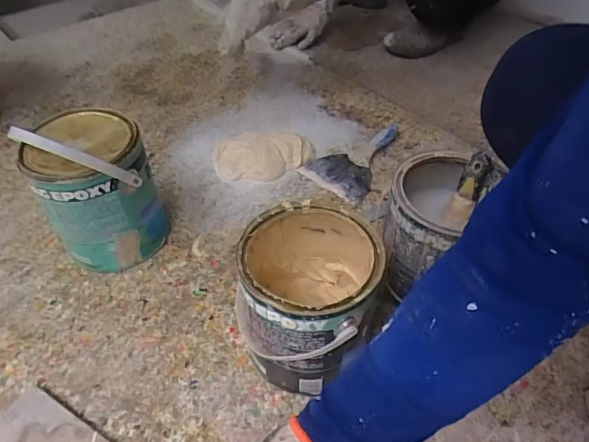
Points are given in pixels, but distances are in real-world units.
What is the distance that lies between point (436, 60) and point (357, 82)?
246mm

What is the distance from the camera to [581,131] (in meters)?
0.25

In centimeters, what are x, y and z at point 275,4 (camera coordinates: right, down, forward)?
(-3.6, -41.6, 86.4)

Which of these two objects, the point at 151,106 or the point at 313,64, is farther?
the point at 313,64

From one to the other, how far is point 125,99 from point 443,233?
2.857 feet

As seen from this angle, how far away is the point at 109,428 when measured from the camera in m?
0.56

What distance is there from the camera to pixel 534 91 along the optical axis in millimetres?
428

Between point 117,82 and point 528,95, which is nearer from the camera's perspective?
point 528,95

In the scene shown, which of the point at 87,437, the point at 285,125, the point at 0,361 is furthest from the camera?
the point at 285,125

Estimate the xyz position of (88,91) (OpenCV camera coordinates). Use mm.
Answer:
(-503, -317, 1118)

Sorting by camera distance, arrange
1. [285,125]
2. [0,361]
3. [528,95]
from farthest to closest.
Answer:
[285,125] > [0,361] > [528,95]

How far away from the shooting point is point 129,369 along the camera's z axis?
61.2cm

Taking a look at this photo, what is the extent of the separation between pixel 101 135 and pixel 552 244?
1.961ft

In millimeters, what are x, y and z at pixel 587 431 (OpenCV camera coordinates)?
(360, 258, 540)

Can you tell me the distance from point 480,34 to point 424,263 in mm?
901

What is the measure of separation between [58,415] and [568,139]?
608 mm

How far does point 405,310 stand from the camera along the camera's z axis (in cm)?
33.5

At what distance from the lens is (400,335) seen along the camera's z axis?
1.071 feet

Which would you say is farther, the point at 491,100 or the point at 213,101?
the point at 213,101

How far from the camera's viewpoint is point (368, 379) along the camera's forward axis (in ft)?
1.07

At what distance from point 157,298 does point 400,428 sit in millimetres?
466

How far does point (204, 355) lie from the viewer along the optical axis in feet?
2.05

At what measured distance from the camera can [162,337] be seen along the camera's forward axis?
2.117 ft
